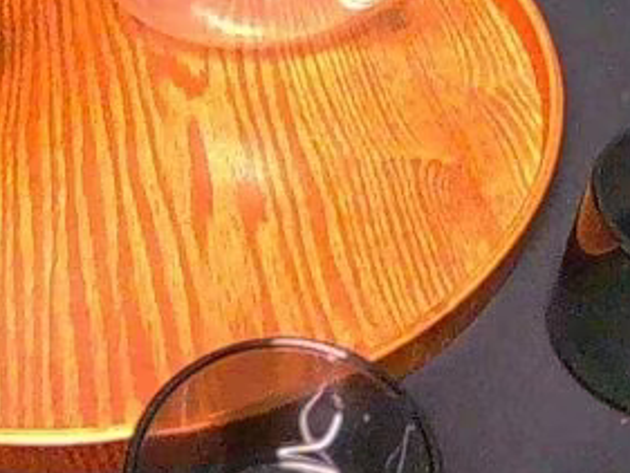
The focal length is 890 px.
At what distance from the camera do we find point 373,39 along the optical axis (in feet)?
1.195

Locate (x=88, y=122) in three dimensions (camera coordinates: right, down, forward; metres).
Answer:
(-0.086, -0.043, 0.332)

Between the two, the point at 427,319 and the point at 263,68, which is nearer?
the point at 427,319

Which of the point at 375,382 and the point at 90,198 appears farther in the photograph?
the point at 90,198

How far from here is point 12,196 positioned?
0.306 metres

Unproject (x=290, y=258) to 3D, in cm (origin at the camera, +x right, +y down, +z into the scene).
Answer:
(-0.8, 0.7, 28.7)

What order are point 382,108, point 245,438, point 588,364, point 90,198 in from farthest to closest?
point 382,108 > point 90,198 > point 588,364 > point 245,438

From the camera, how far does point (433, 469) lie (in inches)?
7.08

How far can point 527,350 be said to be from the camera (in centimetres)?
26.6

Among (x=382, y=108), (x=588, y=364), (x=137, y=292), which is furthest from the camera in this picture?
(x=382, y=108)

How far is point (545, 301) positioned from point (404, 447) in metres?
0.097

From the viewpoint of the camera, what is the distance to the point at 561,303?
26.0 cm

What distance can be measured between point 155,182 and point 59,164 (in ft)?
0.123

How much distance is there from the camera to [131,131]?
0.329 m

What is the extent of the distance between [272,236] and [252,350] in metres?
0.098

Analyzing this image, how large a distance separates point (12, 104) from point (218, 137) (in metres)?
0.084

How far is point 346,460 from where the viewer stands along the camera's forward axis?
0.231m

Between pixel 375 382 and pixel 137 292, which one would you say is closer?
pixel 375 382

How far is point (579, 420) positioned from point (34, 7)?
0.282 m

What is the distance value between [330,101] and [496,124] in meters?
0.062

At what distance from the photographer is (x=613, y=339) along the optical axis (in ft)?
0.791

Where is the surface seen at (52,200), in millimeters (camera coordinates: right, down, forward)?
(-92, -12, 304)

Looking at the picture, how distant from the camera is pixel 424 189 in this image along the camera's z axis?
30.6 cm
